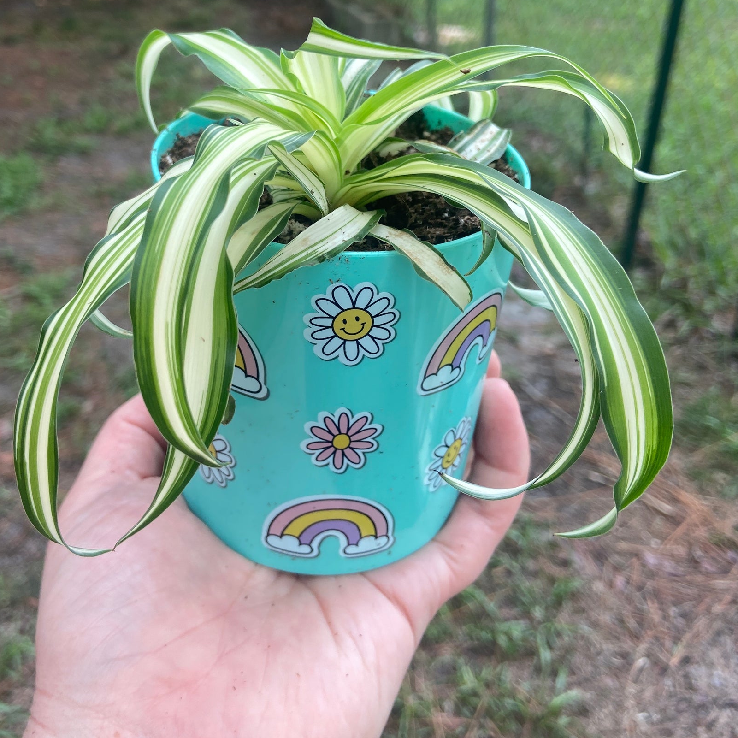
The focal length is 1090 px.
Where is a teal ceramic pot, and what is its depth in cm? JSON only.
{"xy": [350, 402], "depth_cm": 28.2}
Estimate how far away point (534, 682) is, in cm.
44.4
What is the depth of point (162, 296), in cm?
22.9
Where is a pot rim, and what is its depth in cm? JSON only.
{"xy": [433, 110], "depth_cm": 32.9}
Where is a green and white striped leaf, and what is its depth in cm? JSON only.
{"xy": [571, 302], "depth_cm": 24.1}
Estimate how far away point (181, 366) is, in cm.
22.7
